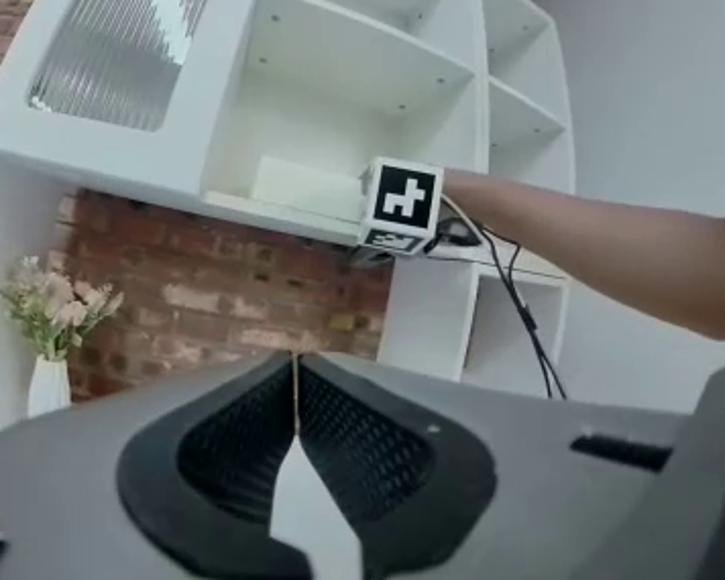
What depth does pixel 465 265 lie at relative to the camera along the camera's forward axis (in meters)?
0.494

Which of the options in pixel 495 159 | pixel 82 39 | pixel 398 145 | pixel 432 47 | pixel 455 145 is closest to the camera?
pixel 82 39

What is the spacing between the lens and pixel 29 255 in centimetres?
31.9

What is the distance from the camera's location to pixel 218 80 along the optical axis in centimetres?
26.0

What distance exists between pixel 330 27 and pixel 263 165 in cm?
27.3

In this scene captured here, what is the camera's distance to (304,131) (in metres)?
0.561

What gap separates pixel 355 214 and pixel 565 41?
48.81 inches

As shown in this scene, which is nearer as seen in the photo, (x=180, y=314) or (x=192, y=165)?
(x=192, y=165)

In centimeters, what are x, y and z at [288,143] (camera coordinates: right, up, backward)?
(-14.3, 29.1, -55.1)

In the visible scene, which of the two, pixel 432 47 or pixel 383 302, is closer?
pixel 432 47

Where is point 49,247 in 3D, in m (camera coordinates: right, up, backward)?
(-0.560, 0.042, -0.383)

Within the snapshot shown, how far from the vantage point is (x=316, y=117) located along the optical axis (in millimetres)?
567

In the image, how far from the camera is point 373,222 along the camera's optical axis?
28.1 cm

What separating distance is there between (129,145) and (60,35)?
19.5 cm

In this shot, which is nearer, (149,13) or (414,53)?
(149,13)

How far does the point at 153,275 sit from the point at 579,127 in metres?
1.322

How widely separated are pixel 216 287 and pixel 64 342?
0.309 metres

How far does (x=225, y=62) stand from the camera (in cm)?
25.8

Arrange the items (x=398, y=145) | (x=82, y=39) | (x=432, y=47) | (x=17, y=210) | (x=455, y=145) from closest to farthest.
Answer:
(x=82, y=39) → (x=17, y=210) → (x=432, y=47) → (x=455, y=145) → (x=398, y=145)

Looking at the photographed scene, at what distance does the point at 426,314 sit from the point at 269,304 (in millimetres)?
325

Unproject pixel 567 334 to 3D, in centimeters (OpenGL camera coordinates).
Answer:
(61.5, -15.7, -90.4)

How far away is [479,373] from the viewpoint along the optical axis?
780mm

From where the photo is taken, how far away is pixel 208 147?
27.2 cm
